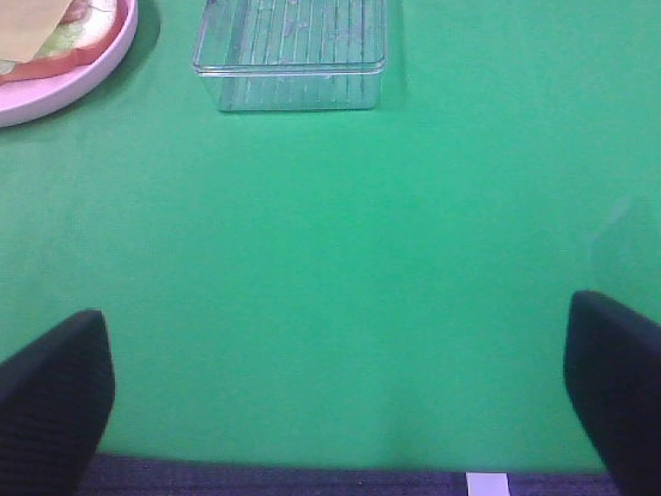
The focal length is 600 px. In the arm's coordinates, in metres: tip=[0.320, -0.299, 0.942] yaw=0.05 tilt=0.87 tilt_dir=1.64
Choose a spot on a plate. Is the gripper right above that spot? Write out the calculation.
Plate: at (19, 101)
Where the gripper would land: (326, 449)
Gap right in the picture ≈ -0.230 m
Gap up in the picture ≈ 0.247 m
Picture right, in the arm's axes = (cos(yaw), sin(yaw)) = (cos(0.05), sin(0.05)) = (0.999, 0.050)
Picture up, in the arm's axes = (-sin(yaw), cos(yaw)) = (-0.050, 0.999)
Move = gap right × picture right + gap up × picture up = -0.230 × (0.999, 0.050) + 0.247 × (-0.050, 0.999) = (-0.242, 0.235) m
Goal = tip + move = (0.320, -0.299) + (-0.242, 0.235) = (0.078, -0.064) m
Length of the move = √((-0.242)² + 0.235²) = 0.337 m
Lined up (within 0.02 m)? 0.337 ≥ 0.02, so no
